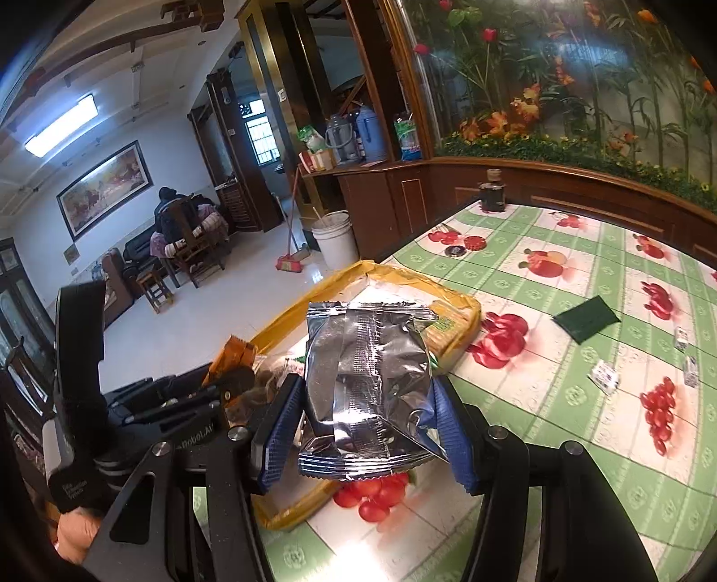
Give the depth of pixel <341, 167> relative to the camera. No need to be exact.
Pixel <341, 167> lies at roughly 159 centimetres from the camera.
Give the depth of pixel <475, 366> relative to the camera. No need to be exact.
Pixel <475, 366> lies at roughly 26 centimetres from the camera.
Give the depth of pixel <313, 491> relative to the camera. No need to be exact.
Pixel <313, 491> lies at roughly 17 centimetres from the camera.
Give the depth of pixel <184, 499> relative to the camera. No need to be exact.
Pixel <184, 499> lies at roughly 5 centimetres from the camera.
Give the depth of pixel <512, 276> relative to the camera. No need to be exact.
Pixel <512, 276> lies at roughly 35 centimetres from the camera.
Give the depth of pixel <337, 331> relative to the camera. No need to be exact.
Pixel <337, 331> lies at roughly 14 centimetres from the camera.
